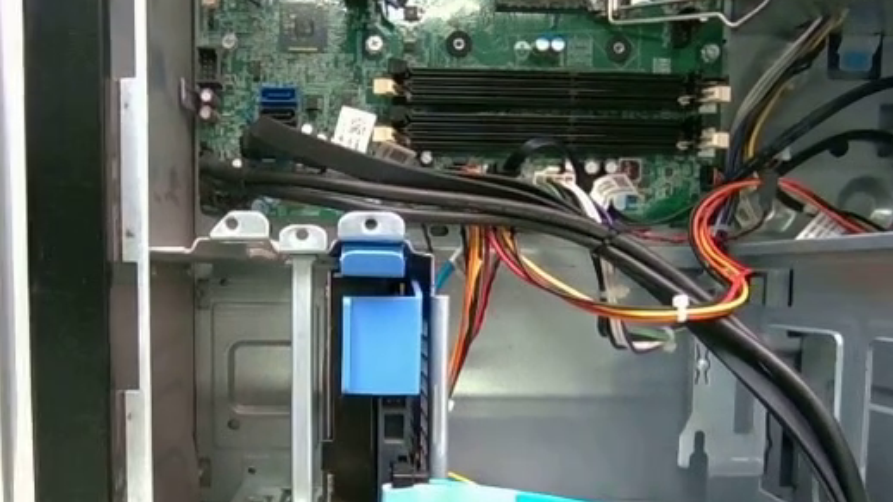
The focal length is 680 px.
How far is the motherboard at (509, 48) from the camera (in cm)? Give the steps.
Real size ≈ 24.3 cm
Edges: (201, 17), (721, 70)
Size in pixels = sqrt((721 - 201)^2 + (70 - 17)^2) = 523 px
Depth = focal length * real size / size in pixels = 680 * 24.3 / 523 = 31.6 cm
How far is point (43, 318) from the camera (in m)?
0.16
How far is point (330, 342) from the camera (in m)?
0.19
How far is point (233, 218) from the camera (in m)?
0.18
